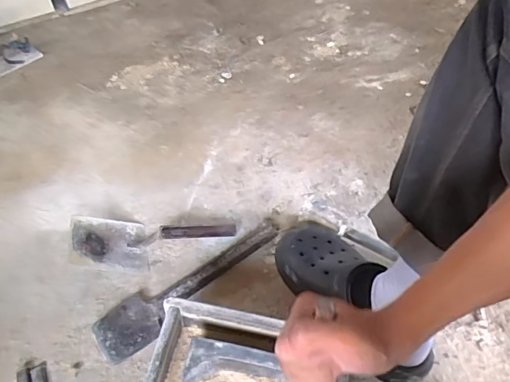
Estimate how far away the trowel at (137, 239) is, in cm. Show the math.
Edges: (71, 229), (236, 234)
Real size ≈ 28.6 cm
Size in the image = √((236 − 71)² + (234 − 229)²) = 165 px
Focal length ≈ 430 px
Depth = focal length × real size ÷ size in the image = 430 × 28.6 ÷ 165 = 74.5 cm
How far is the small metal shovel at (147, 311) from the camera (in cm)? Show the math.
Edges: (100, 349), (268, 219)
Real size ≈ 35.7 cm
Size in the image = √((268 − 100)² + (349 − 219)²) = 212 px
Depth = focal length × real size ÷ size in the image = 430 × 35.7 ÷ 212 = 72.4 cm
